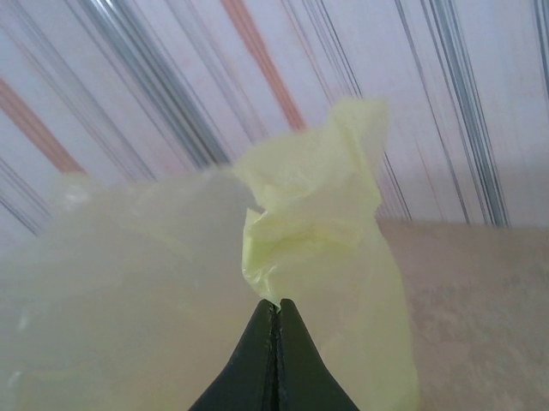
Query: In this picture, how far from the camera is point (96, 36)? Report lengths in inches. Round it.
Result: About 26 in
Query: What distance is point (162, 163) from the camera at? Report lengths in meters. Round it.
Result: About 0.75 m
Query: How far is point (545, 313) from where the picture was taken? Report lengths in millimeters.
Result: About 341 mm
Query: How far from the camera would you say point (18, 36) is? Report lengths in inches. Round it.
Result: About 23 in
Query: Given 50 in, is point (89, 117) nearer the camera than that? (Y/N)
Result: Y
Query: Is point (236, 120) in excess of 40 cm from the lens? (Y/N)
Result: Y
